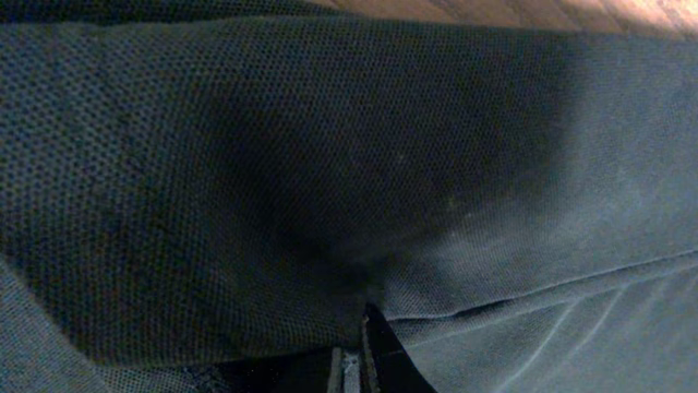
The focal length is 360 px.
Pixel <84, 201> or pixel <611, 67>, farther from camera? Use a full sentence. Ranking pixel <84, 201> and pixel <611, 67> by depth, the farther comes out as pixel <611, 67>.
Pixel <236, 189> or pixel <478, 308>, farther from camera? Use a full sentence. Ranking pixel <236, 189> and pixel <478, 308> by depth, the farther comes out as pixel <478, 308>.
Pixel <287, 188> or pixel <584, 324>, farther from camera? Use a full sentence. Ranking pixel <287, 188> and pixel <584, 324> by depth, the farther comes out as pixel <584, 324>.
Using depth, how far is pixel <236, 189> from pixel <478, 308>, in centimetres? Use a full sentence. The Euclidean distance from pixel <236, 189> to pixel <478, 308> measures 9.0 cm.
Based on this photo, what's the distance between pixel <287, 188> and pixel <584, 324>, in centimetres? Tell me briefly. Straight-line distance, pixel <287, 188> to pixel <584, 324>: 13.9 cm.
What is the depth value of pixel <319, 260>, in centimetres? Use a full sentence. The estimated depth of pixel <319, 260> from the camera is 8.4 cm.
How distant is pixel <84, 201> from pixel <611, 67>, in centimetres? Use a full sentence. Pixel <611, 67> and pixel <84, 201> sit about 12.5 cm from each other.
